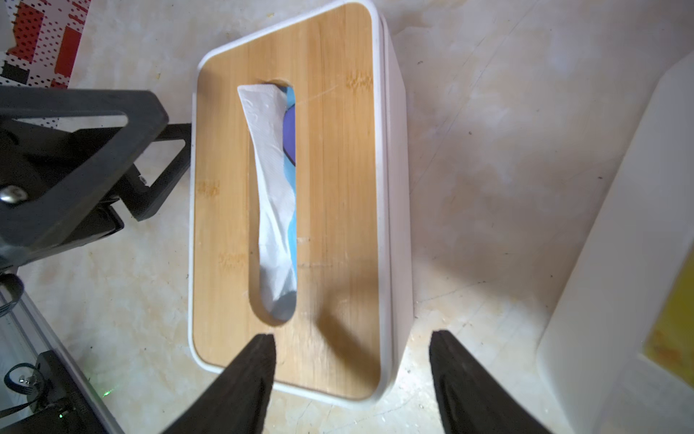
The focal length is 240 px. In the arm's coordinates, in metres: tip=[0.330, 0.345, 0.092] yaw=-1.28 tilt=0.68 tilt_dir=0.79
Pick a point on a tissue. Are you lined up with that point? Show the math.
Tissue: at (264, 100)
Going straight down, the gripper lands at: (356, 344)
Error right in the picture ≈ -0.052 m
Error up in the picture ≈ 0.112 m
Picture right, in the arm's axes = (cos(yaw), sin(yaw)) = (cos(-1.28), sin(-1.28)) = (0.287, -0.958)
Picture up, in the arm's axes = (-sin(yaw), cos(yaw)) = (0.958, 0.287)
Move = error right × picture right + error up × picture up = -0.052 × (0.287, -0.958) + 0.112 × (0.958, 0.287) = (0.092, 0.082) m
Goal = tip + move = (0.330, 0.345) + (0.092, 0.082) = (0.422, 0.427) m
Length of the move = √(0.092² + 0.082²) = 0.123 m
Lined up (within 0.02 m)? 0.123 ≥ 0.02, so no
